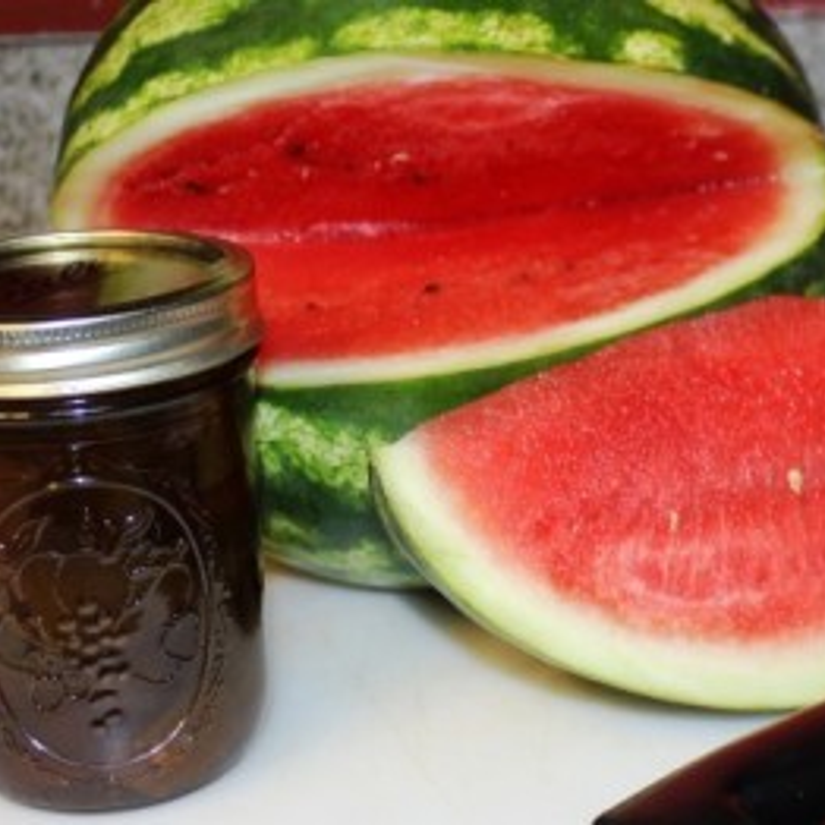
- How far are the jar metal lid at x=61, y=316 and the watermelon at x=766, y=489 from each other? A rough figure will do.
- About 16 cm.
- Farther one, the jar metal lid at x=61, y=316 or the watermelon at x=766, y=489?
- The watermelon.
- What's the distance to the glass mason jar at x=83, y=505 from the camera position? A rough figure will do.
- About 50 cm.
